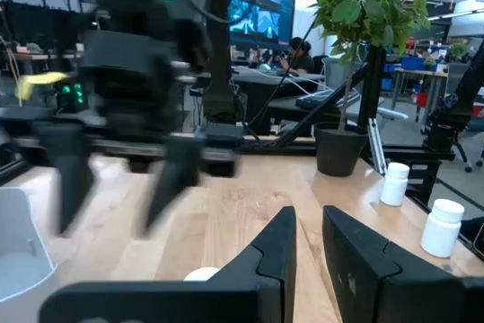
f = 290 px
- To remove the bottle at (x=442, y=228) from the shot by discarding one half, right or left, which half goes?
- right
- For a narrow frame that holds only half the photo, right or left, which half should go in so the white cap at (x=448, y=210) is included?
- right
